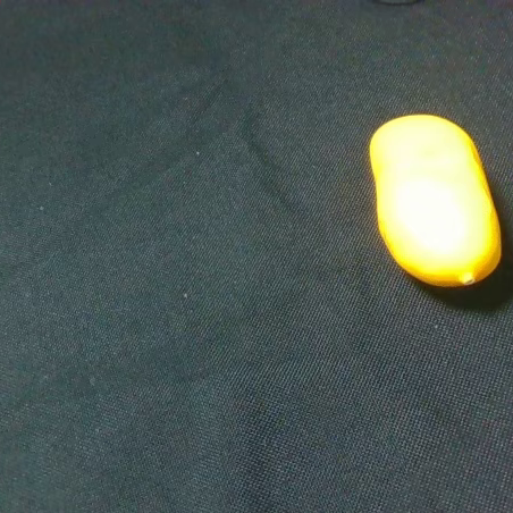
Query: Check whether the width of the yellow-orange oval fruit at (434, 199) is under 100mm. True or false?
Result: true
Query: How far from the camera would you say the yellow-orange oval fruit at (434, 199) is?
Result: 36.4cm
